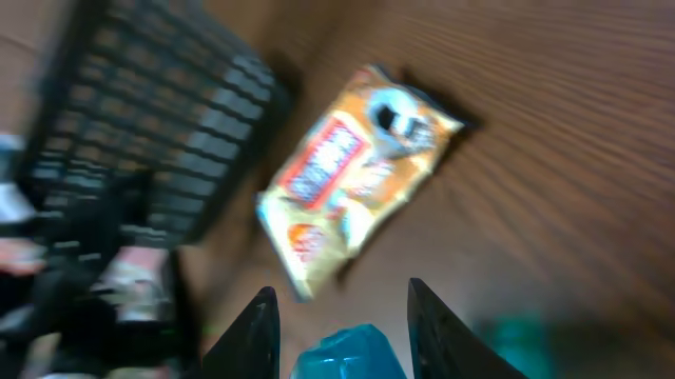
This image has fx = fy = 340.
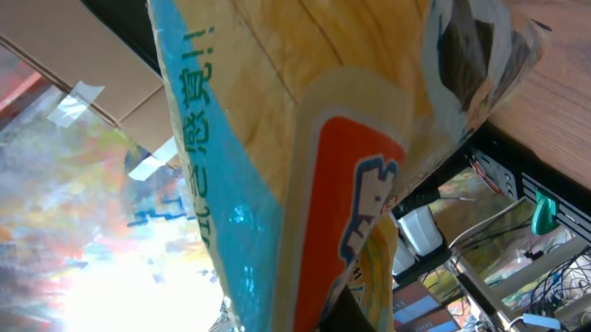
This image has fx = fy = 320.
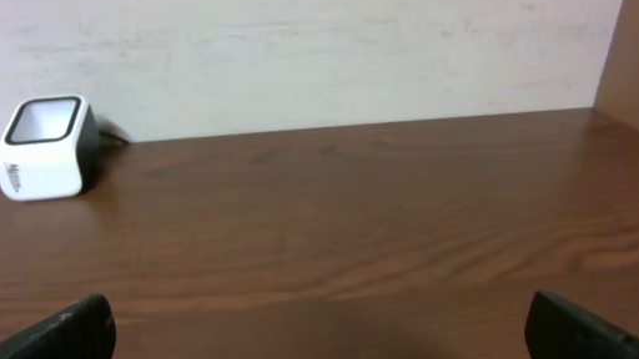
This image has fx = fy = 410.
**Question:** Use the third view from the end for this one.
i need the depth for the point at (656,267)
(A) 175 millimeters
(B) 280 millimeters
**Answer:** A

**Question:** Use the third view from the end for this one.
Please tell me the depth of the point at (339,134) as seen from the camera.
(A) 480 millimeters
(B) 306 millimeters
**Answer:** B

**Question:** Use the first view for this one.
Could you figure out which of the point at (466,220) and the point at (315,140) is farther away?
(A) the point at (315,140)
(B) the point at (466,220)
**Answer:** A

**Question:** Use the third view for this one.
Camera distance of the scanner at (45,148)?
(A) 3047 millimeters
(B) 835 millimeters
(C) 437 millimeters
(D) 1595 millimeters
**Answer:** C

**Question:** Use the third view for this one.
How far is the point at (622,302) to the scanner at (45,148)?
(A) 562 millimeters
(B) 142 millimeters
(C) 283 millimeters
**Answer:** A

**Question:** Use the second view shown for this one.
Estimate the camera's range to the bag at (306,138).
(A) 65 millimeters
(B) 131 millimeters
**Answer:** A

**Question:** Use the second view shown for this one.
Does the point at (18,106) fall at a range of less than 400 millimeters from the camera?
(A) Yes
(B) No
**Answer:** B

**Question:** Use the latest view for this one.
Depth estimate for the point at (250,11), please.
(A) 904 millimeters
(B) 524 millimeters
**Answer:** B

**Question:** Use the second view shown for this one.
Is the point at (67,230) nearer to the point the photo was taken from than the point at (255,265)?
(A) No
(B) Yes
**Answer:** A

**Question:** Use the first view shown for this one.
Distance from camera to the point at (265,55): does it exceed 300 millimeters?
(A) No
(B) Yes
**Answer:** B

